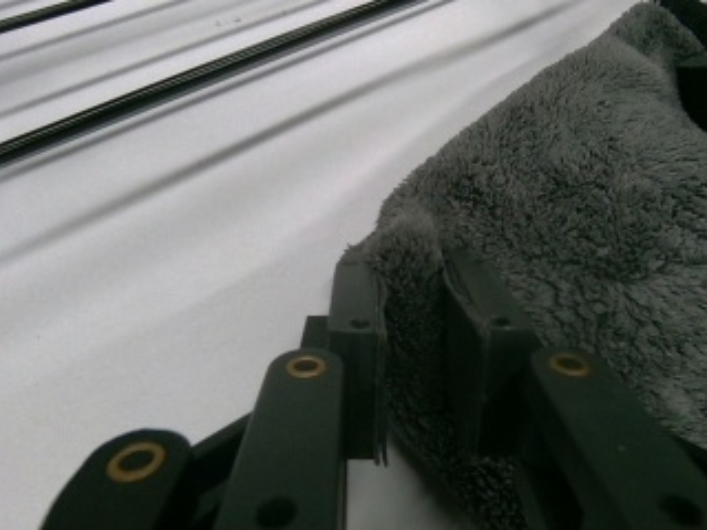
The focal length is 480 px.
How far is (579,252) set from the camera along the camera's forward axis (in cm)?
9.4

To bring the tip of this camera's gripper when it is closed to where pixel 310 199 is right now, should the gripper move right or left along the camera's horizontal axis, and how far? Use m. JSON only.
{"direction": "left", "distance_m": 0.023}

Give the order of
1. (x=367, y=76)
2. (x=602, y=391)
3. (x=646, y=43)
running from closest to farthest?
(x=602, y=391), (x=646, y=43), (x=367, y=76)

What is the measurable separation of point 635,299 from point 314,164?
0.275 feet

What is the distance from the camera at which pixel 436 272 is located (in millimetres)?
87

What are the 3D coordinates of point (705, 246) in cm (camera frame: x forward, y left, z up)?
(9.6, -7.2, 0.4)

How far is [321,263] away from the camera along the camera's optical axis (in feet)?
0.395

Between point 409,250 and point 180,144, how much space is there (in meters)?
0.077

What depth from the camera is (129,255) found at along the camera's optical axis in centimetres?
11.5

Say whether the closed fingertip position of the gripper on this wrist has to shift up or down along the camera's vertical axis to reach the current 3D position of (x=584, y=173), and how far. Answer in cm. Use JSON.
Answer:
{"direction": "up", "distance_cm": 2.7}

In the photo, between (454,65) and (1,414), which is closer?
(1,414)

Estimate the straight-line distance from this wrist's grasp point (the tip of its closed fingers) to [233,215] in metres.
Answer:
0.047

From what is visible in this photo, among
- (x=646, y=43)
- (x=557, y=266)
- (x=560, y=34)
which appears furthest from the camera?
(x=560, y=34)

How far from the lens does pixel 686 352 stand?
0.088 m

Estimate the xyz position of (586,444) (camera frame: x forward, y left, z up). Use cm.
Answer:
(5.3, -2.6, -2.0)

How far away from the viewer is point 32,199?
0.383 feet

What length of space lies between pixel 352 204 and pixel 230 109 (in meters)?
0.045

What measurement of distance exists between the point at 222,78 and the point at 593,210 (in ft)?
0.347

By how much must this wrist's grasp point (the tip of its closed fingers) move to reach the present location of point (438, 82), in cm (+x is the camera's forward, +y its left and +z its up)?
(3.7, -1.5, 6.5)

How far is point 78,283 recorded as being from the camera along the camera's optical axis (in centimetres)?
11.0

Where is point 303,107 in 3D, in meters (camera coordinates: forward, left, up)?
(0.139, 0.014, 0.046)

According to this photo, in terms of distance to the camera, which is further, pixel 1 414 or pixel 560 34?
pixel 560 34

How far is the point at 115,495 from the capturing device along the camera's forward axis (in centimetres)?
5.2

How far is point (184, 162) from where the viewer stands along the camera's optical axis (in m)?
0.127

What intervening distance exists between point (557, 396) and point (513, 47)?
5.46 inches

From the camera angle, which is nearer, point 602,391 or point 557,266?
point 602,391
